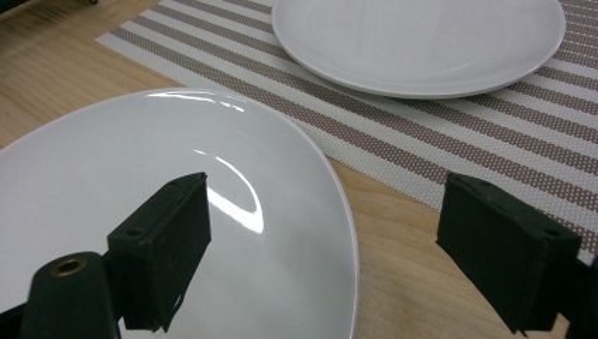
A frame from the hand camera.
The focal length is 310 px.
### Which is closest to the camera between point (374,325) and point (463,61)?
point (374,325)

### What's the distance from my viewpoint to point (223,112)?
17.4 centimeters

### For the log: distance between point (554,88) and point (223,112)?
20.4 centimeters

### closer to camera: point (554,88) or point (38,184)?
point (38,184)

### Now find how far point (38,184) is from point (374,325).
18.3 centimeters

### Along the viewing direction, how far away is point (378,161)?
16.9 centimeters

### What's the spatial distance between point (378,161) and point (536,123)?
9.6 centimeters

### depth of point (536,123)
17.5 centimeters

